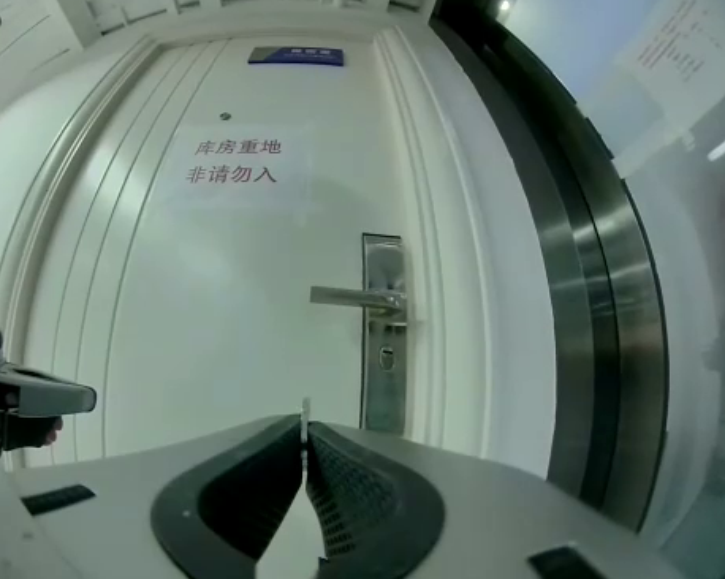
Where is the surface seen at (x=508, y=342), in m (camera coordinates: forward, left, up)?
(0.396, -0.259, -0.089)

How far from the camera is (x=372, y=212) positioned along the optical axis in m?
0.439

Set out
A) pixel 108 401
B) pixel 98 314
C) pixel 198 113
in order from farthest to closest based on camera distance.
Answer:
1. pixel 198 113
2. pixel 98 314
3. pixel 108 401

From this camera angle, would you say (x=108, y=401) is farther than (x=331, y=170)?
No

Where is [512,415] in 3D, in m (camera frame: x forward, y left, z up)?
(0.364, -0.266, -0.210)

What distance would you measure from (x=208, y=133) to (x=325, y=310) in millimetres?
476

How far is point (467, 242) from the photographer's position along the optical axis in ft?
1.324

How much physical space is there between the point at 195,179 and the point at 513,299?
647 mm

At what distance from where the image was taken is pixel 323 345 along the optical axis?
356 mm

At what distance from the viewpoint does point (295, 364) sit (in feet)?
1.109

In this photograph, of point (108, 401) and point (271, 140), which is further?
point (271, 140)

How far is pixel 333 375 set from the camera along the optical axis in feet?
1.140

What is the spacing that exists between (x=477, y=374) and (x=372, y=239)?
10.85 inches

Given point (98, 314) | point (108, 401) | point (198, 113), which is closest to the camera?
point (108, 401)

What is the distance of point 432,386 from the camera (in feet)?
1.134

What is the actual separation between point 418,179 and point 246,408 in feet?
1.644

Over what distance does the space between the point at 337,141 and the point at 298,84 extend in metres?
0.251

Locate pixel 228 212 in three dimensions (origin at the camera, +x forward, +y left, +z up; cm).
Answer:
(37.3, 23.4, 14.2)

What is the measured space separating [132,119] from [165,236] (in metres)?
0.451

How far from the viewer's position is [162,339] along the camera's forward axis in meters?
0.290

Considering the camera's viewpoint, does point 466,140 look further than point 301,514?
Yes

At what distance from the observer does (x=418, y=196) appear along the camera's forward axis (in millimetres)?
436

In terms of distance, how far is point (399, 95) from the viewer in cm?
52.3
